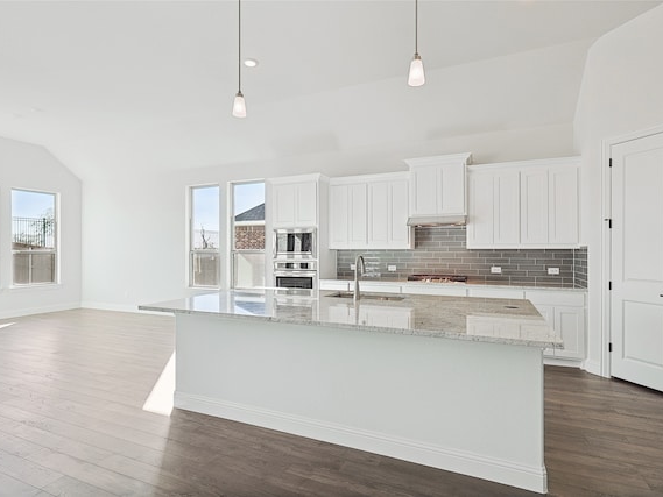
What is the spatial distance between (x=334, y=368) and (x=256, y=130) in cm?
463

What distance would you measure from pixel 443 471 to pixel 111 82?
5.47 metres

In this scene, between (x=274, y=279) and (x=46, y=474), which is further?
(x=274, y=279)

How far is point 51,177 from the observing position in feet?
26.8

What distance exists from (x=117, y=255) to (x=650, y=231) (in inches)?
359

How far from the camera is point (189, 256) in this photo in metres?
7.61

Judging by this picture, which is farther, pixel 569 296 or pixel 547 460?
pixel 569 296

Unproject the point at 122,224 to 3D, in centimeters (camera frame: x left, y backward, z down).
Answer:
(455, -831, -53)

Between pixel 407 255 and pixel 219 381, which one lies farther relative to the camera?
pixel 407 255

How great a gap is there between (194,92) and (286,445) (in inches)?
175

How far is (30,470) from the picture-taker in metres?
2.34

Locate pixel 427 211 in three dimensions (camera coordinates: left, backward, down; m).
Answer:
(-1.28, -5.01, -0.50)

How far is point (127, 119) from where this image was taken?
6.15 metres

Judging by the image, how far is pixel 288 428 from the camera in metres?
2.74

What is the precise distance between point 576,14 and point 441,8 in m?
1.24

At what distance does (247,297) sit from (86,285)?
24.1 feet

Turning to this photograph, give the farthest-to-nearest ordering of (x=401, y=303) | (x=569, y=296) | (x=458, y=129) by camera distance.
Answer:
(x=458, y=129), (x=569, y=296), (x=401, y=303)

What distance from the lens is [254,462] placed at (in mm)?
2382

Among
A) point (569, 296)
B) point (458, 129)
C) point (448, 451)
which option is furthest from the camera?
point (458, 129)

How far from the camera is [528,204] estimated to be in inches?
180

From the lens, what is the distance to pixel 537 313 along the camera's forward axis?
2445mm

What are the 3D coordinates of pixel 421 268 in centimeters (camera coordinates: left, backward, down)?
(-133, -552, 29)

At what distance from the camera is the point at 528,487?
2064mm
